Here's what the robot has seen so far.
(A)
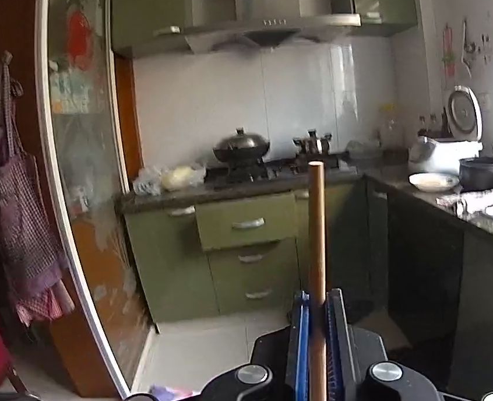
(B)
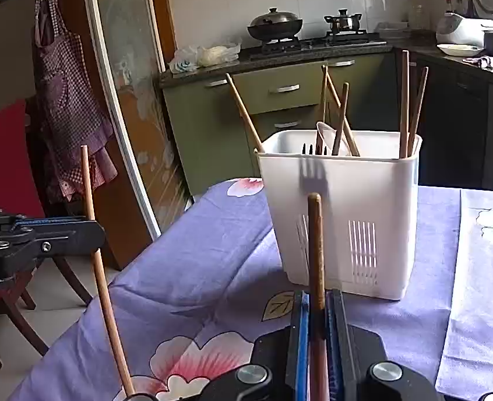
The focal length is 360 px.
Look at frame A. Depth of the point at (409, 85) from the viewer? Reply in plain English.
I'd estimate 202cm.

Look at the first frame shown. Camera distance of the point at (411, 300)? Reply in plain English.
The camera is 138cm from the point at (411, 300).

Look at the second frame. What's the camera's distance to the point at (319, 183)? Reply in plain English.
The camera is 30cm from the point at (319, 183).

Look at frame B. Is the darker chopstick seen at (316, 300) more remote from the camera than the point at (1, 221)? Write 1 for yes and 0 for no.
0

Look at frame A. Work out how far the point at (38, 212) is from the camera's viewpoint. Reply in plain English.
Looks like 119cm.

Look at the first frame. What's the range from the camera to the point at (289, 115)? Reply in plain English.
About 226cm.

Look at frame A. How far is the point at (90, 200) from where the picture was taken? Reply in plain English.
Approximately 151cm.

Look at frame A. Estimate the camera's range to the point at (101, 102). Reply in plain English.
I'd say 171cm.

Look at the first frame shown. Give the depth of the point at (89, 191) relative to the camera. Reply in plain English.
Estimated at 151cm.

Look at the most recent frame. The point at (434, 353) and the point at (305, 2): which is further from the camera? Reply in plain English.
The point at (305, 2) is the more distant one.

